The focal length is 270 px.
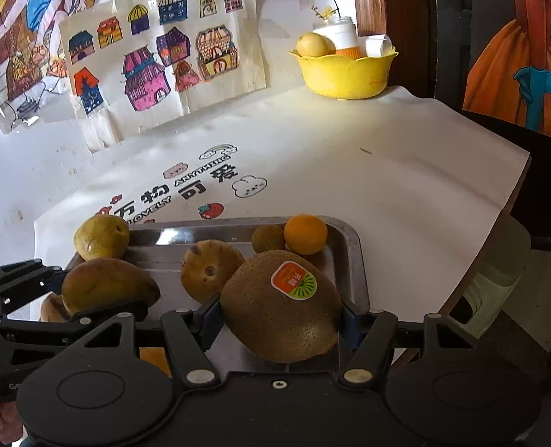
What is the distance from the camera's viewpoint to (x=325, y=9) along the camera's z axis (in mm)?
427

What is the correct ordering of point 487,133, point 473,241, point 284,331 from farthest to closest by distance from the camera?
1. point 487,133
2. point 473,241
3. point 284,331

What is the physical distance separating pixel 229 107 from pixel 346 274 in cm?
43.7

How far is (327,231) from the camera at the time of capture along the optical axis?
227mm

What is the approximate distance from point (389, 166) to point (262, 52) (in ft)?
1.22

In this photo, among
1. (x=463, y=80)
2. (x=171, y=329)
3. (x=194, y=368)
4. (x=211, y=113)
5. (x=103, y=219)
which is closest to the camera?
(x=194, y=368)

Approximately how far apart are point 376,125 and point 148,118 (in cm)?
38.1

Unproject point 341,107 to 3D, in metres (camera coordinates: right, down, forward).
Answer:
(0.118, -0.211, 0.442)

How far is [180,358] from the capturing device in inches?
2.42

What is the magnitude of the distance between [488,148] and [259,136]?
1.197 ft

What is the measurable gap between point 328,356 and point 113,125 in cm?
46.1

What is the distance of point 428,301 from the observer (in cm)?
17.3

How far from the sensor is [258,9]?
1.341 ft

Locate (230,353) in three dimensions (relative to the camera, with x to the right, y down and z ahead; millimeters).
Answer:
(-31, 90, 169)

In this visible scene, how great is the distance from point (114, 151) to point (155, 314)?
1.160 feet

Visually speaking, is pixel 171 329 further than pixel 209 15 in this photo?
No

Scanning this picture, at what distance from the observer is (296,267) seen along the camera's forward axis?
11.8 centimetres

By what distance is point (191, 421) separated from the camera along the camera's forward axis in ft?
0.13

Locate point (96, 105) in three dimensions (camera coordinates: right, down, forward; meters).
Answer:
(-0.303, -0.204, 0.348)

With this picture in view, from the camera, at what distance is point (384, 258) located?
0.21 metres

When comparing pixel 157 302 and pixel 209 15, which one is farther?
pixel 209 15

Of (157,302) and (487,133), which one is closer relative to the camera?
(157,302)

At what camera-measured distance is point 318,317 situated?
0.11 meters
